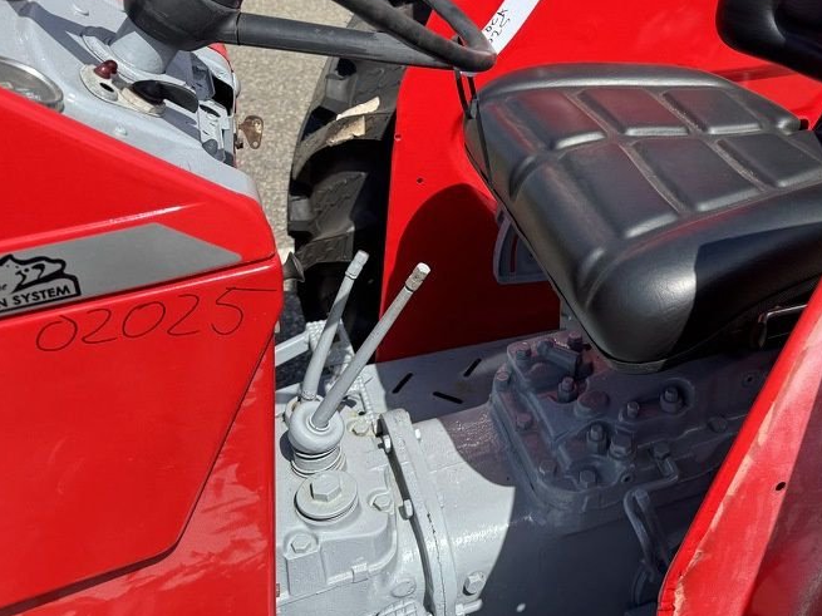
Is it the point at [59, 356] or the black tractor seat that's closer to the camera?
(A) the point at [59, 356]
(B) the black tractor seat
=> A
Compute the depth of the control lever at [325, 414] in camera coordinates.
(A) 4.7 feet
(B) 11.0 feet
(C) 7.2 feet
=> A
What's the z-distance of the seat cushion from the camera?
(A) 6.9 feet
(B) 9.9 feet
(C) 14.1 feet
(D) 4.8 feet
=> D
